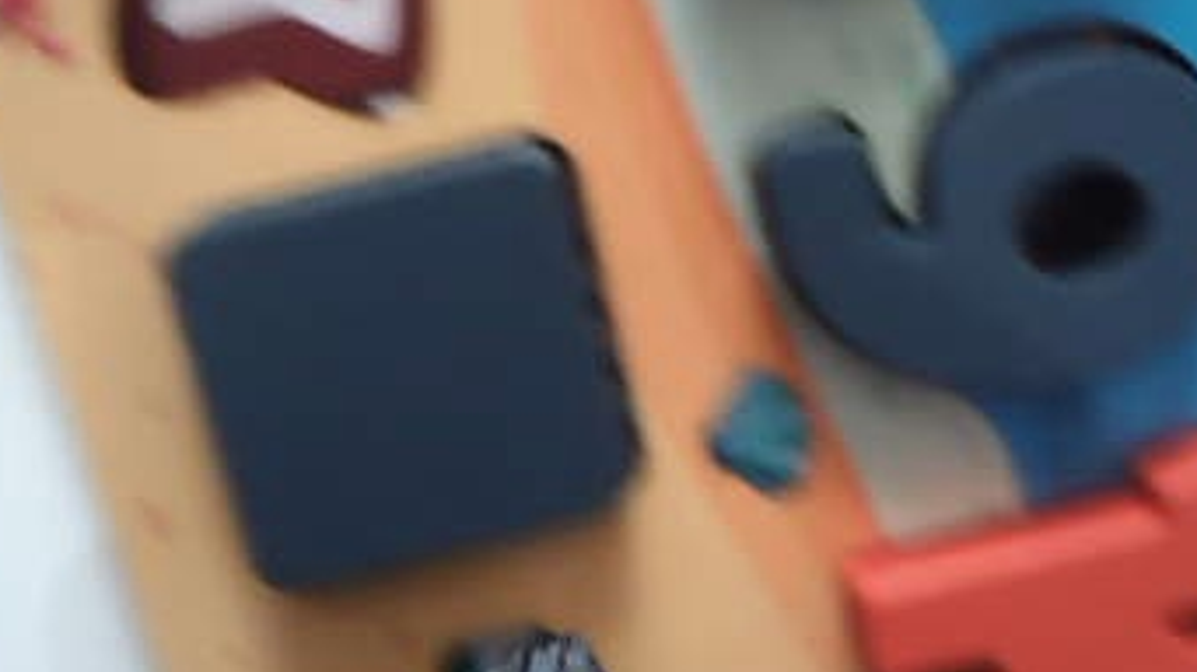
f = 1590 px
Range to the cube? Roughly is fine.
13cm.
The cube width? Roughly is fine.
3cm.
